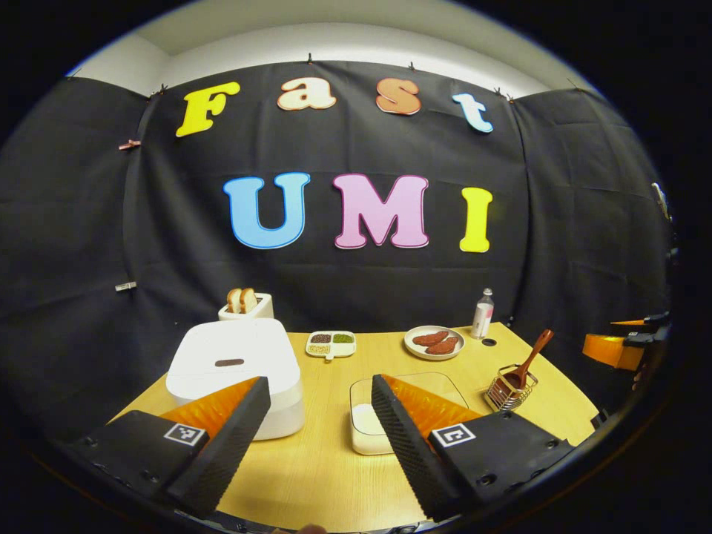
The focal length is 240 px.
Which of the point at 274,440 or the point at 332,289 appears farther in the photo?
the point at 332,289

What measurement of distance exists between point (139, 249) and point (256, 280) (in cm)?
55.9

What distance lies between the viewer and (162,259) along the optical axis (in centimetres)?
72.7

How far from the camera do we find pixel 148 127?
593 millimetres

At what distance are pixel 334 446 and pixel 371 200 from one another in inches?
32.02

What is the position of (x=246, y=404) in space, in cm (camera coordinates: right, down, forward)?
(-5.2, 8.0, 9.2)

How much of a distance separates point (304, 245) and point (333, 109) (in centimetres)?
64.0

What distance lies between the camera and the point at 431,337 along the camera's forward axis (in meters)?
0.72

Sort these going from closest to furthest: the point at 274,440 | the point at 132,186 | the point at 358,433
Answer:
the point at 358,433, the point at 274,440, the point at 132,186

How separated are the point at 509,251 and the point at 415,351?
64.4 centimetres

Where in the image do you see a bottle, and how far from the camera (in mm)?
(483, 313), 702 mm

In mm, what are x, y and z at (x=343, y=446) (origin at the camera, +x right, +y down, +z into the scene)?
(-5, 382, 324)

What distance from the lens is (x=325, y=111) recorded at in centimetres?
74.1

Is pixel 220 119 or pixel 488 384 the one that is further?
pixel 220 119

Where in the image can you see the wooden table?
(317, 475)

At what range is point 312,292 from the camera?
33.76 inches

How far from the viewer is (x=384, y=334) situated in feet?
2.67

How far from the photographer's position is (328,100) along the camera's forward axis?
729mm

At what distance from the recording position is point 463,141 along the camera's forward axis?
780 millimetres
